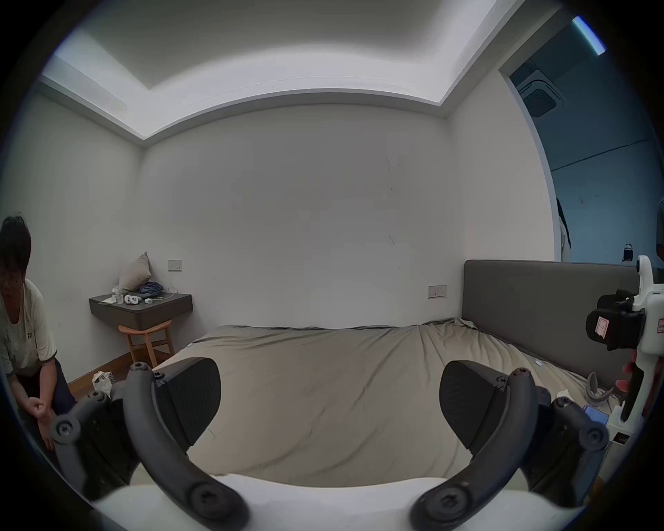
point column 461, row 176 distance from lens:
4 ft.
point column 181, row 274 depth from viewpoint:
5 ft.
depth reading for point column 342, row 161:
4 ft.
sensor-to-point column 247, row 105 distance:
4 ft.
